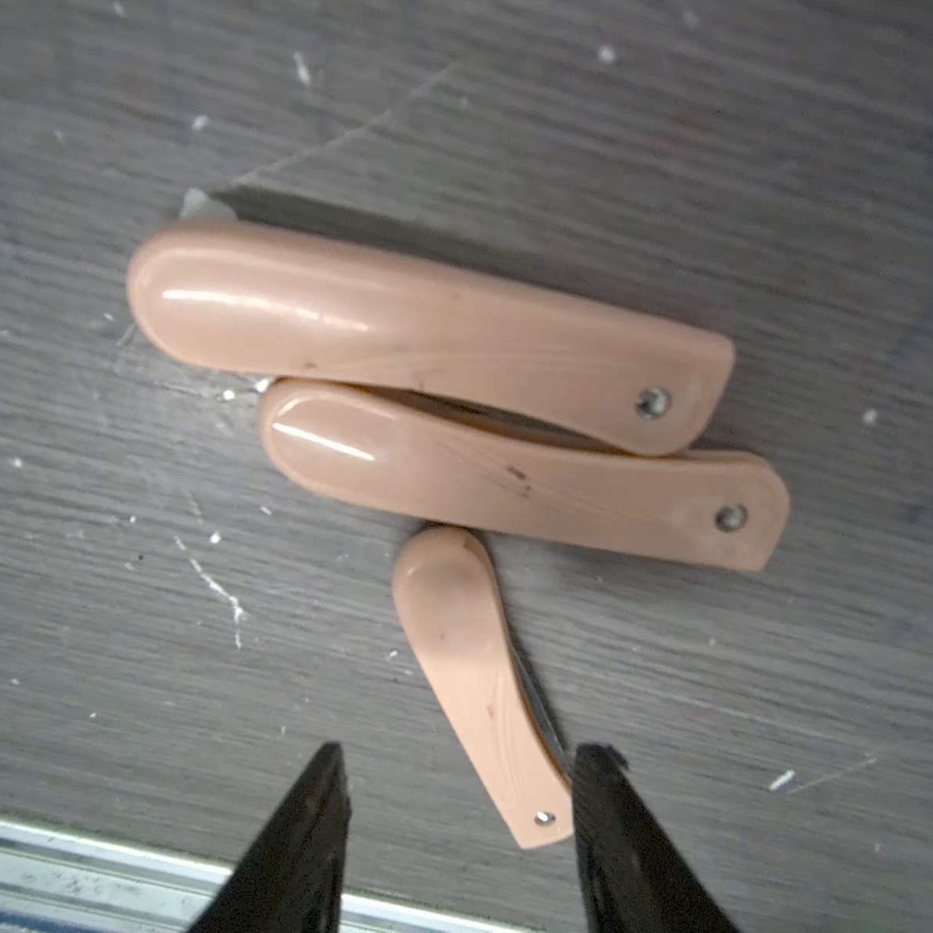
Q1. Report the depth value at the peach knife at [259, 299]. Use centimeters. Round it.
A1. 8 cm

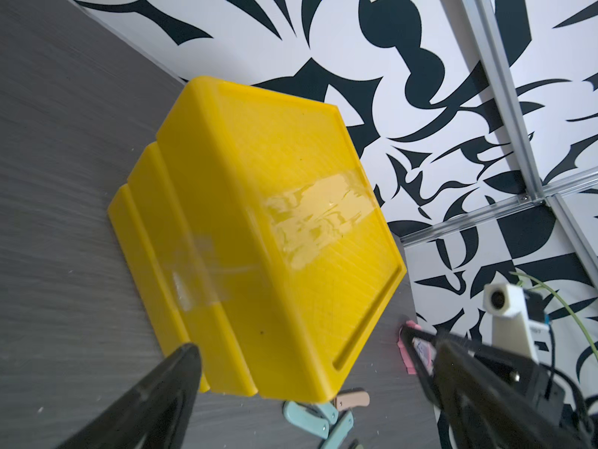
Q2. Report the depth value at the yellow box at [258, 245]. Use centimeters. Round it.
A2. 15 cm

